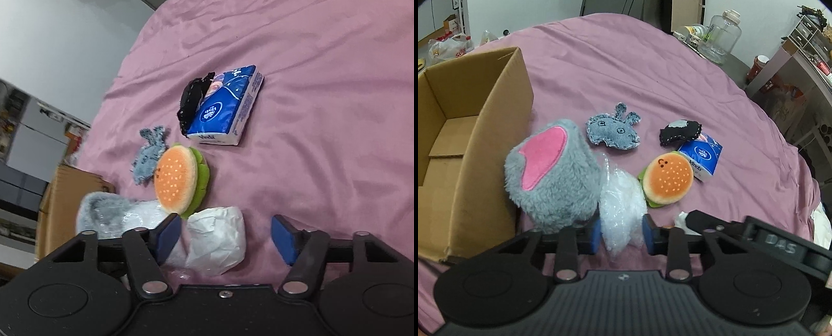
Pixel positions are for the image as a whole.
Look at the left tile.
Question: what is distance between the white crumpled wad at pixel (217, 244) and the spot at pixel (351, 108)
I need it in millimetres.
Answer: 122 millimetres

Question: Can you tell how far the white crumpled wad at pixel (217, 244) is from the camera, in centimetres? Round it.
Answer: 13 centimetres

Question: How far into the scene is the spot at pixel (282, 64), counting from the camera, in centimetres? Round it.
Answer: 19 centimetres

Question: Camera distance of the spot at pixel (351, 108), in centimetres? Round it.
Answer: 13 centimetres

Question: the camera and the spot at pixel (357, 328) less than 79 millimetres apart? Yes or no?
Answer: Yes

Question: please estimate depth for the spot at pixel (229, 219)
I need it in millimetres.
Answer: 135 millimetres

